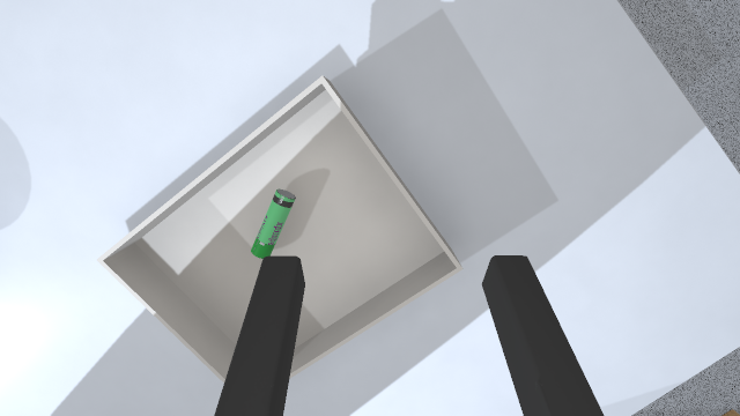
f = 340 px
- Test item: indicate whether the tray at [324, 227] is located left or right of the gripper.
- left
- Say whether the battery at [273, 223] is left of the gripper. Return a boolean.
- true
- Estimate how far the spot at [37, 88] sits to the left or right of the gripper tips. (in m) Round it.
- left by 0.23 meters
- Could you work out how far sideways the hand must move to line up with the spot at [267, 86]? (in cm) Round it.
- left by 8 centimeters
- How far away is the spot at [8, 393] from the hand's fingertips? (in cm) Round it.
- 39 centimeters
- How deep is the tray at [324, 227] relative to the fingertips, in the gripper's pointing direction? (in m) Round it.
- 0.10 meters
